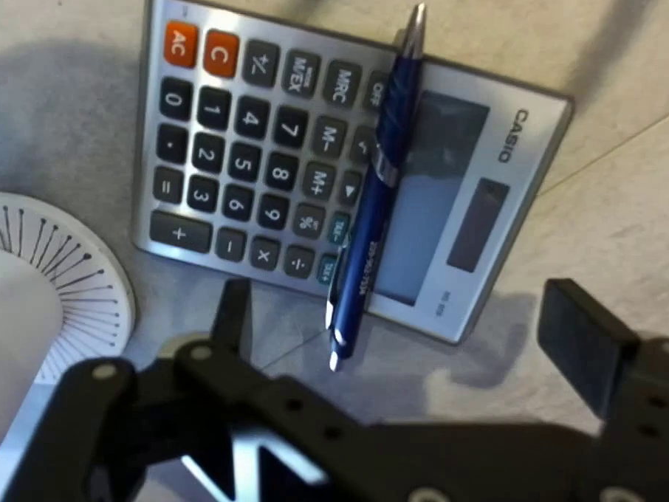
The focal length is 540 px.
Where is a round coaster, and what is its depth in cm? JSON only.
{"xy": [95, 274], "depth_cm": 23.8}
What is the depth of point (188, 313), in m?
0.25
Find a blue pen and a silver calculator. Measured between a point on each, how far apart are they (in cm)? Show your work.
Blue pen: pixel (377, 191), depth ≈ 18.5 cm
Silver calculator: pixel (483, 154), depth ≈ 17.8 cm
Offset across the image ≈ 3.6 cm
Depth offset = 18.5 - 17.8 = 0.7 cm
Total distance = sqrt(offset across the image^2 + depth offset^2) = sqrt(3.6^2 + 0.7^2) = 3.7 cm
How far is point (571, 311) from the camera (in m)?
0.14
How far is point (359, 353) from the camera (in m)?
0.25
